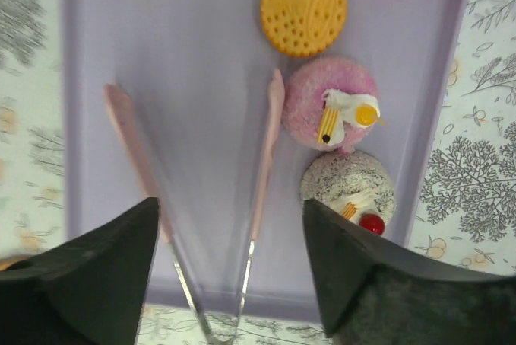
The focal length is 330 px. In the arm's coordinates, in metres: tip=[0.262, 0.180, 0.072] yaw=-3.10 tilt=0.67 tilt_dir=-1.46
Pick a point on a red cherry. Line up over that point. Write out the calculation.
Red cherry: at (371, 218)
Going straight down, the gripper lands at: (238, 174)
Offset right in the image ≈ 0.073 m
Offset up in the image ≈ -0.016 m
Image right, in the arm's axes = (cos(yaw), sin(yaw)) = (cos(-3.10), sin(-3.10)) = (-0.999, -0.042)
Image up, in the arm's axes = (-sin(yaw), cos(yaw)) = (0.042, -0.999)
Move = offset right × image right + offset up × image up = 0.073 × (-0.999, -0.042) + (-0.016) × (0.042, -0.999) = (-0.074, 0.013) m
Target = tip + move = (0.262, 0.180) + (-0.074, 0.013) = (0.188, 0.193) m
Length of the move = √((-0.074)² + 0.013²) = 0.075 m
Already lined up (within 0.02 m)? 0.075 ≥ 0.02, so no
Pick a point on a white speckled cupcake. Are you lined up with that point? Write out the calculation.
White speckled cupcake: at (344, 179)
Going straight down, the gripper lands at: (238, 174)
Offset right in the image ≈ 0.060 m
Offset up in the image ≈ 0.004 m
Image right, in the arm's axes = (cos(yaw), sin(yaw)) = (cos(-3.10), sin(-3.10)) = (-0.999, -0.042)
Image up, in the arm's axes = (-sin(yaw), cos(yaw)) = (0.042, -0.999)
Move = offset right × image right + offset up × image up = 0.060 × (-0.999, -0.042) + 0.004 × (0.042, -0.999) = (-0.060, -0.007) m
Target = tip + move = (0.262, 0.180) + (-0.060, -0.007) = (0.202, 0.173) m
Length of the move = √((-0.060)² + (-0.007)²) = 0.060 m
Lined up (within 0.02 m)? 0.060 ≥ 0.02, so no
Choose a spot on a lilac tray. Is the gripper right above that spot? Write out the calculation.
Lilac tray: at (163, 36)
Going straight down, the gripper lands at: (238, 174)
Offset right in the image ≈ -0.044 m
Offset up in the image ≈ 0.085 m
Image right, in the arm's axes = (cos(yaw), sin(yaw)) = (cos(-3.10), sin(-3.10)) = (-0.999, -0.042)
Image up, in the arm's axes = (-sin(yaw), cos(yaw)) = (0.042, -0.999)
Move = offset right × image right + offset up × image up = -0.044 × (-0.999, -0.042) + 0.085 × (0.042, -0.999) = (0.048, -0.083) m
Target = tip + move = (0.262, 0.180) + (0.048, -0.083) = (0.310, 0.097) m
Length of the move = √(0.048² + (-0.083)²) = 0.096 m
Lined up (within 0.02 m)? 0.096 ≥ 0.02, so no
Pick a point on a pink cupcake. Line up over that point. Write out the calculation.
Pink cupcake: at (330, 108)
Going straight down, the gripper lands at: (238, 174)
Offset right in the image ≈ 0.051 m
Offset up in the image ≈ 0.043 m
Image right, in the arm's axes = (cos(yaw), sin(yaw)) = (cos(-3.10), sin(-3.10)) = (-0.999, -0.042)
Image up, in the arm's axes = (-sin(yaw), cos(yaw)) = (0.042, -0.999)
Move = offset right × image right + offset up × image up = 0.051 × (-0.999, -0.042) + 0.043 × (0.042, -0.999) = (-0.049, -0.045) m
Target = tip + move = (0.262, 0.180) + (-0.049, -0.045) = (0.213, 0.135) m
Length of the move = √((-0.049)² + (-0.045)²) = 0.067 m
Already lined up (within 0.02 m)? 0.067 ≥ 0.02, so no
